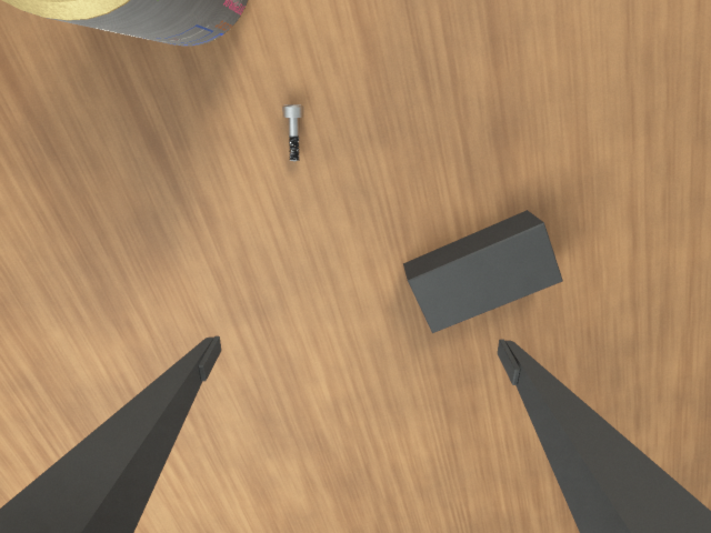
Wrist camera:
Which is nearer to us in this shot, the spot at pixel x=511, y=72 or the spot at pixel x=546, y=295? spot at pixel x=511, y=72
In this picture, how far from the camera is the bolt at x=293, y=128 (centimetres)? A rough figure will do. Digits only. 24
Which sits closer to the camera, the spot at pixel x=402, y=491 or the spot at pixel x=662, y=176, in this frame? spot at pixel x=662, y=176
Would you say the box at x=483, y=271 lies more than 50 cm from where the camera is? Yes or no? No.
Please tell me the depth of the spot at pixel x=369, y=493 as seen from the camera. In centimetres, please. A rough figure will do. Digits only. 35
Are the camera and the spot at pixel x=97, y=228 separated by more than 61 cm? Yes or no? No.
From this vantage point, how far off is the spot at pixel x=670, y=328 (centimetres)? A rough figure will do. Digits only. 30
